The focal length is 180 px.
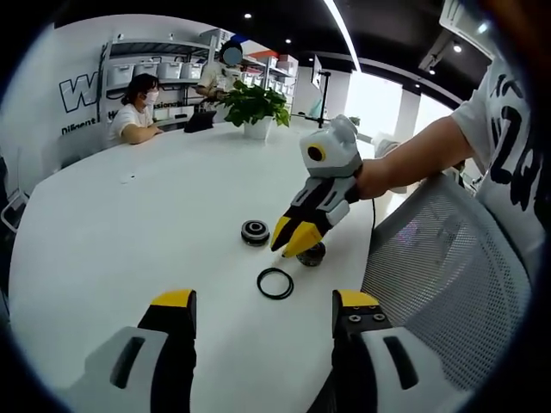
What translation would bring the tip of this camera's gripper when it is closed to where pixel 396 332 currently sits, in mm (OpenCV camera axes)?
(51, -5, -64)

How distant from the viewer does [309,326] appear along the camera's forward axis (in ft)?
0.559

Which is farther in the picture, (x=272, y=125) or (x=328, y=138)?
(x=272, y=125)

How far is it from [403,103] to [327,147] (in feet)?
17.067

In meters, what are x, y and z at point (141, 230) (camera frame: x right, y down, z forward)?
(-0.230, 0.037, 0.261)

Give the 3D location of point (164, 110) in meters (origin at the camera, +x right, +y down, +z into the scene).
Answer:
(-1.435, -1.322, 1.868)

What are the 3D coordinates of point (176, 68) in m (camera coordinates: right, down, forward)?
(-1.126, -1.652, 1.429)

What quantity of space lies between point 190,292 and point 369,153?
123.9 cm

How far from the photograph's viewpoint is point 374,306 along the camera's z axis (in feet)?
0.259

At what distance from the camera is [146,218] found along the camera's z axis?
0.287 metres

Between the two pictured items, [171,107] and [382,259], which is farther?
[171,107]

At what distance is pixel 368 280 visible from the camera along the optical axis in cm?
25.3

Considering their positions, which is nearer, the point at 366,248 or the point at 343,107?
the point at 366,248

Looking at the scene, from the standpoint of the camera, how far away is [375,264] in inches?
10.84

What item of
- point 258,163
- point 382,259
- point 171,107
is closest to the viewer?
point 382,259

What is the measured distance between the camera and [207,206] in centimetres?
34.3

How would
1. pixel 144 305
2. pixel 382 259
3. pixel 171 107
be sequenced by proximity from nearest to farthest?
pixel 144 305
pixel 382 259
pixel 171 107

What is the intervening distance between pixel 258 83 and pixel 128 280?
11.947ft

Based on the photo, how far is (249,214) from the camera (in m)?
0.336

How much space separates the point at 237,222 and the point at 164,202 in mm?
171

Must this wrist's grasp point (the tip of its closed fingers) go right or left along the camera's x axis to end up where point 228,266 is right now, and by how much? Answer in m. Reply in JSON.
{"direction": "left", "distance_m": 0.062}

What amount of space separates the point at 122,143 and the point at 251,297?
1122mm

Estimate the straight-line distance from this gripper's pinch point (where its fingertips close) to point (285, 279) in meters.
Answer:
0.115

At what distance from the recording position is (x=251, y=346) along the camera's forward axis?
146mm

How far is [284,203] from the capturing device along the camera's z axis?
0.384m

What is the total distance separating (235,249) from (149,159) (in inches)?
21.71

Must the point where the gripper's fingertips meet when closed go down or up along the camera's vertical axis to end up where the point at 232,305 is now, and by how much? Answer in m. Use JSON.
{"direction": "down", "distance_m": 0.052}
